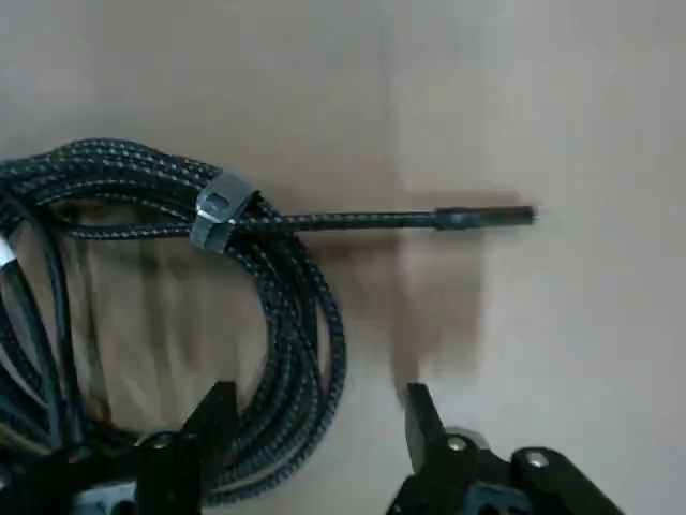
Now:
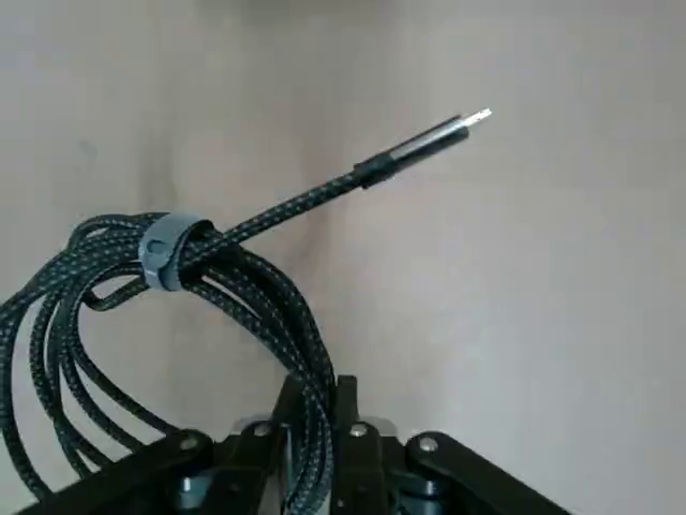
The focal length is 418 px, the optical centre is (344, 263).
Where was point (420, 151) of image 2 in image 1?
moved
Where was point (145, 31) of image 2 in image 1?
out of view
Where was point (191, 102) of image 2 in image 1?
out of view
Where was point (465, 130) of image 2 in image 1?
moved
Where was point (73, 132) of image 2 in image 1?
out of view
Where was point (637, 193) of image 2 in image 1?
out of view
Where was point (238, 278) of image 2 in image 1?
moved
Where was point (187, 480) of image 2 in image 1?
on the gripper
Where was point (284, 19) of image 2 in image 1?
out of view
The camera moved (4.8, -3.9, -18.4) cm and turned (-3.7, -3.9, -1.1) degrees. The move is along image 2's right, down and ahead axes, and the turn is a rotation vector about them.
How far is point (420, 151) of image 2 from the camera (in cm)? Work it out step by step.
Match in image 1: it moved, so can't triangulate
Depth by eye: about 14.2 cm
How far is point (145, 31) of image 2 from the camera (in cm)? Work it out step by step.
Match in image 1: out of view, so can't triangulate
Depth by eye: about 28.6 cm
